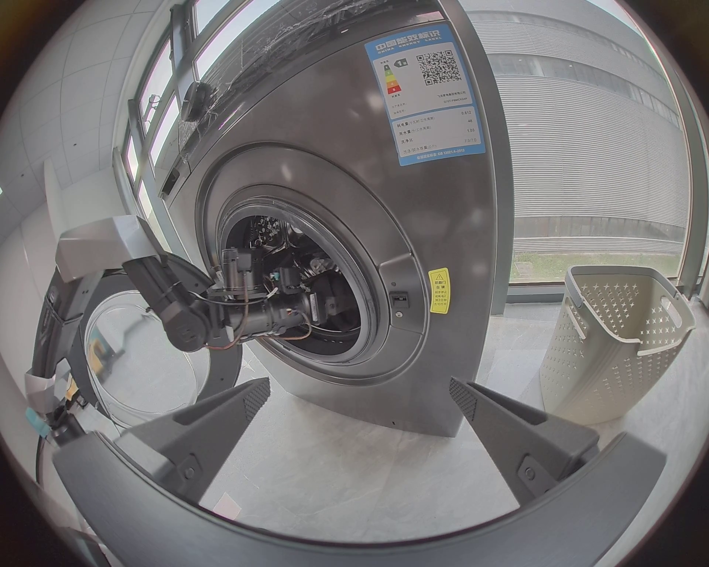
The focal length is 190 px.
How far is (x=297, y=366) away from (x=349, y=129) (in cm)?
47.4

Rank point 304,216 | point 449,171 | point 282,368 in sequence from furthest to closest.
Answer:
point 282,368, point 304,216, point 449,171

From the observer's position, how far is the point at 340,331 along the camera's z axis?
409mm

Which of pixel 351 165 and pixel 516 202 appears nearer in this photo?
pixel 351 165

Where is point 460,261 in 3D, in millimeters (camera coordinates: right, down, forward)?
(94, -19, 158)

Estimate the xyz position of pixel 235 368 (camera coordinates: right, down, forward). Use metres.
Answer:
(-0.297, 0.213, 0.406)

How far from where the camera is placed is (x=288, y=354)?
433mm

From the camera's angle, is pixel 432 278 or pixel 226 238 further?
pixel 226 238

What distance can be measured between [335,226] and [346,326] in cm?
26.0

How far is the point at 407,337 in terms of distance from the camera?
241mm

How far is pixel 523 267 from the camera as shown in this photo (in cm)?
62.9

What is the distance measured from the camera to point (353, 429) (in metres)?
0.488

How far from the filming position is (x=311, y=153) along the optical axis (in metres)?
0.156

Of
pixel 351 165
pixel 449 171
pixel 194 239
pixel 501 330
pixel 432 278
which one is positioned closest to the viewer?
pixel 449 171

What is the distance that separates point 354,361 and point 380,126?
1.081 feet

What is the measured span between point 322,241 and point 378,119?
0.435 ft

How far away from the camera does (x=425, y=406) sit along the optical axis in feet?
1.046

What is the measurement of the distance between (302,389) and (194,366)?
13.05 inches

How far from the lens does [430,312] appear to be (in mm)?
201

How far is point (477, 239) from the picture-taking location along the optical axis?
0.465ft

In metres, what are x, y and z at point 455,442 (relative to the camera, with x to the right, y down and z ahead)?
(0.262, 0.413, 0.371)

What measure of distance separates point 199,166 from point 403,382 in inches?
18.68

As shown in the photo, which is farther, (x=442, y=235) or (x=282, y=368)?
(x=282, y=368)
